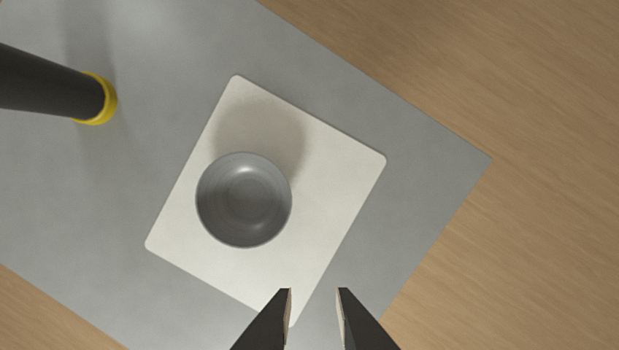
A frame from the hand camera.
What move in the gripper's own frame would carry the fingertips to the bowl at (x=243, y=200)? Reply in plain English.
It's 0.123 m left, 0.021 m up and 0.321 m forward.

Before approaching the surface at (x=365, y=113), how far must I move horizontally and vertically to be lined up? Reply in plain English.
You'd go 0.093 m right and 0.174 m up.

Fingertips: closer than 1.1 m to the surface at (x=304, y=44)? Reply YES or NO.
YES

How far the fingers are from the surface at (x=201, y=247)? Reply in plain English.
About 0.392 m from the surface at (x=201, y=247).

